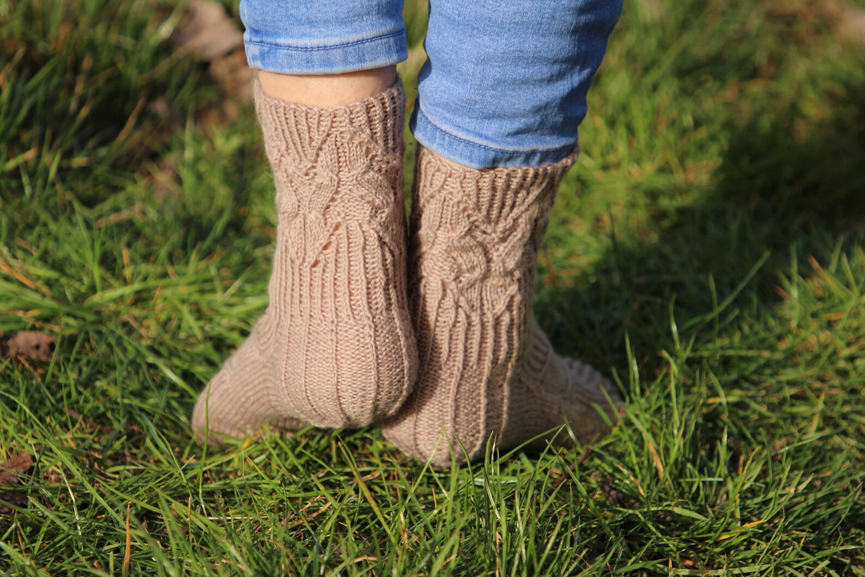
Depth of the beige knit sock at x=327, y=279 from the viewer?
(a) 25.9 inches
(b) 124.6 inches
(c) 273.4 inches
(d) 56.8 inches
a
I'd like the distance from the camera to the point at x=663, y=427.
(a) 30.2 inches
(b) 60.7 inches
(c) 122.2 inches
a
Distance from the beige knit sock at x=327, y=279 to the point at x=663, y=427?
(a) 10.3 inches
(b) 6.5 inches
a
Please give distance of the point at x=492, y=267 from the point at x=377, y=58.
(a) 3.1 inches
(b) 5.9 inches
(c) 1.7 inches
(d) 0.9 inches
b
